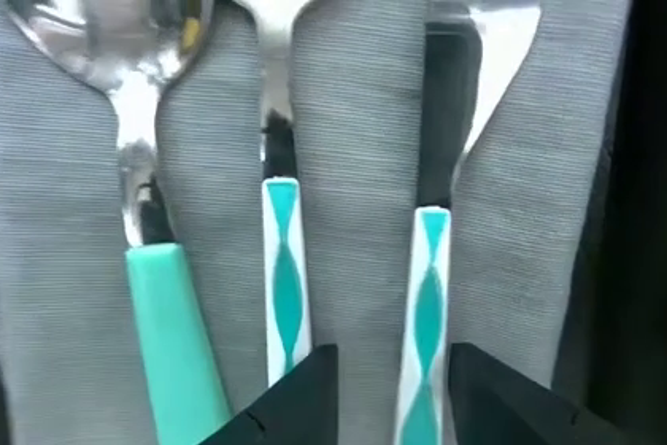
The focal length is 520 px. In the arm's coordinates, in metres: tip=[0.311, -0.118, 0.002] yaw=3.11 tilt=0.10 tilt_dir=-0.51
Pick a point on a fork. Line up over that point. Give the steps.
Fork: at (280, 253)
Where the gripper would land: (404, 374)
Offset right in the image ≈ -0.025 m
Offset up in the image ≈ 0.026 m
Image right, in the arm's axes = (cos(yaw), sin(yaw)) = (cos(3.11), sin(3.11)) = (-1.000, 0.032)
Image up, in the arm's axes = (-sin(yaw), cos(yaw)) = (-0.032, -1.000)
Move = offset right × image right + offset up × image up = -0.025 × (-1.000, 0.032) + 0.026 × (-0.032, -1.000) = (0.024, -0.027) m
Goal = tip + move = (0.311, -0.118) + (0.024, -0.027) = (0.335, -0.145) m
Distance to move = √(0.024² + (-0.027)²) = 0.036 m
Lined up to begin with (within 0.02 m)? 0.036 ≥ 0.02, so no
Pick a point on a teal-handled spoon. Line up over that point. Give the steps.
Teal-handled spoon: at (161, 332)
Where the gripper would land: (404, 374)
Offset right in the image ≈ -0.049 m
Offset up in the image ≈ 0.010 m
Image right, in the arm's axes = (cos(yaw), sin(yaw)) = (cos(3.11), sin(3.11)) = (-1.000, 0.032)
Image up, in the arm's axes = (-sin(yaw), cos(yaw)) = (-0.032, -1.000)
Move = offset right × image right + offset up × image up = -0.049 × (-1.000, 0.032) + 0.010 × (-0.032, -1.000) = (0.049, -0.012) m
Goal = tip + move = (0.311, -0.118) + (0.049, -0.012) = (0.360, -0.130) m
Distance to move = √(0.049² + (-0.012)²) = 0.050 m
Lined up to begin with (within 0.02 m)? 0.050 ≥ 0.02, so no
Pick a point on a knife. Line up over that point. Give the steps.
Knife: at (426, 318)
Where the gripper would land: (404, 374)
Offset right in the image ≈ 0.005 m
Offset up in the image ≈ 0.013 m
Image right, in the arm's axes = (cos(yaw), sin(yaw)) = (cos(3.11), sin(3.11)) = (-1.000, 0.032)
Image up, in the arm's axes = (-sin(yaw), cos(yaw)) = (-0.032, -1.000)
Move = offset right × image right + offset up × image up = 0.005 × (-1.000, 0.032) + 0.013 × (-0.032, -1.000) = (-0.005, -0.013) m
Goal = tip + move = (0.311, -0.118) + (-0.005, -0.013) = (0.306, -0.131) m
Distance to move = √((-0.005)² + (-0.013)²) = 0.014 m
Lined up to begin with (within 0.02 m)? 0.014 < 0.02, so yes
